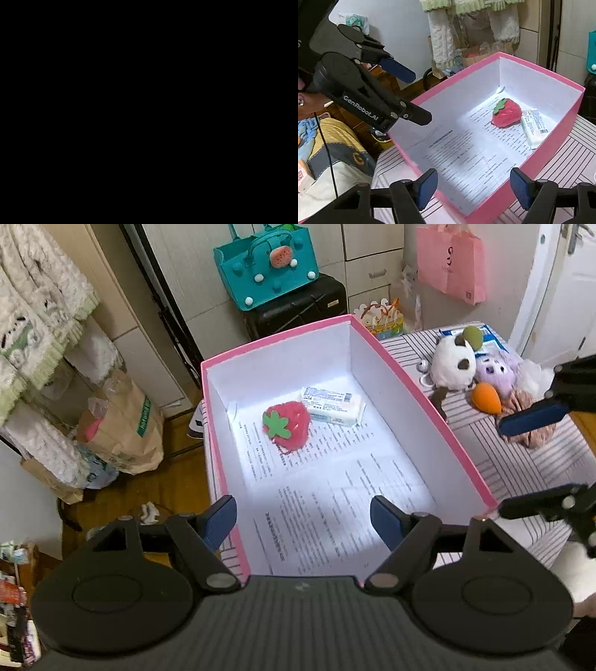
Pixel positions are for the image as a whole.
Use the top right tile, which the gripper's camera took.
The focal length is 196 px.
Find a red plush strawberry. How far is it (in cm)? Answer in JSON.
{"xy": [507, 115], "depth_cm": 36.9}
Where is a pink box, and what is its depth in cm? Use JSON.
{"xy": [555, 134], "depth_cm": 26.0}
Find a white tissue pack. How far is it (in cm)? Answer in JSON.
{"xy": [534, 128], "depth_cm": 35.1}
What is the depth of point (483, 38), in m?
1.324
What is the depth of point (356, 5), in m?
0.891
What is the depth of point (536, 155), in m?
0.235
